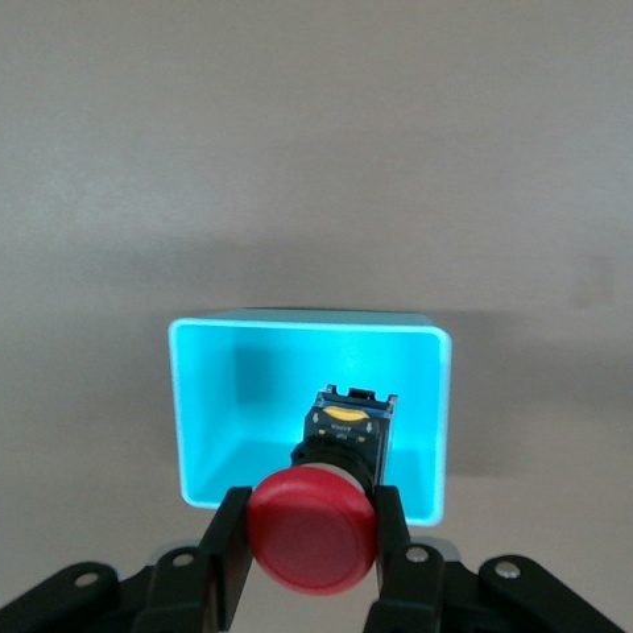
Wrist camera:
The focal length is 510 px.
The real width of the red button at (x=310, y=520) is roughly 3.6 centimetres.
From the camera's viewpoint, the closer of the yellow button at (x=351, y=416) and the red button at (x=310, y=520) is the red button.
